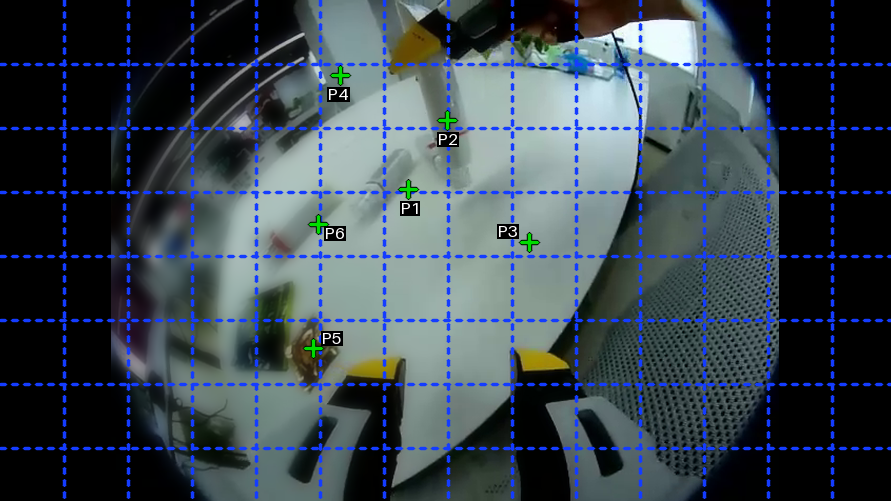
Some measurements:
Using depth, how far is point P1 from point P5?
22 centimeters
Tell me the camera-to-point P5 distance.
18 centimeters
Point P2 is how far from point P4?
285 centimeters
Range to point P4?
182 centimeters
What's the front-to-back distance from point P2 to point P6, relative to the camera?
13 centimeters
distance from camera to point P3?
19 centimeters
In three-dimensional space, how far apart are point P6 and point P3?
29 centimeters
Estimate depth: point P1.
28 centimeters
